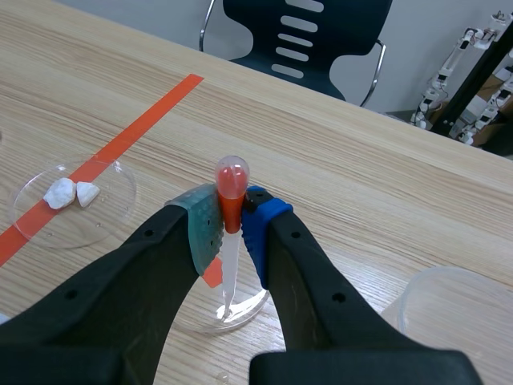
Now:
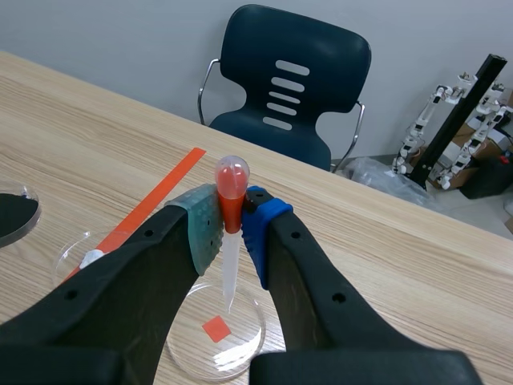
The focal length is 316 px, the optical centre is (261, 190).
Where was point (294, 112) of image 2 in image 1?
[306, 58]
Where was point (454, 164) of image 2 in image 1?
[479, 119]
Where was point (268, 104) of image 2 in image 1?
[277, 49]
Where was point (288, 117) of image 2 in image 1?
[299, 63]
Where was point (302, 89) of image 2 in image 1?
[315, 29]
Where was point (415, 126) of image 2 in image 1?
[438, 76]
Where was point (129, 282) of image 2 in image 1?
on the gripper
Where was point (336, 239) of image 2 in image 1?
[359, 174]
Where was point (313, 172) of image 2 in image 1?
[331, 102]
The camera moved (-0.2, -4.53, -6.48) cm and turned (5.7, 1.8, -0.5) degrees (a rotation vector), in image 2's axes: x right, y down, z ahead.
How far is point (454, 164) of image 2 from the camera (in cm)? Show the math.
In image 1: (479, 119)
Lens distortion: small
Without the rotation = (479, 119) rotated by (-5.7, -1.8, 0.5) degrees = (462, 154)
Parallax in y = 154 - 164 = -10 px
Pixels from centre = 154 - 190 = -36 px
Depth = (focal length * move down - pixels from centre * move ahead) / parallax = (316 * (-4.53) - (-36) * (-6.48)) / (-10) = (-1431.48 - 233.28) / (-10) = -1664.76 / (-10) = 166.5 cm
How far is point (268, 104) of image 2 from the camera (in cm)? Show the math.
In image 1: (277, 49)
Lens distortion: small
Without the rotation = (277, 49) rotated by (-5.7, -1.8, 0.5) degrees = (268, 85)
Parallax in y = 85 - 104 = -19 px
Pixels from centre = 85 - 190 = -105 px
Depth = (focal length * move down - pixels from centre * move ahead) / parallax = (316 * (-4.53) - (-105) * (-6.48)) / (-19) = (-1431.48 - 680.4) / (-19) = -2111.88 / (-19) = 111.2 cm
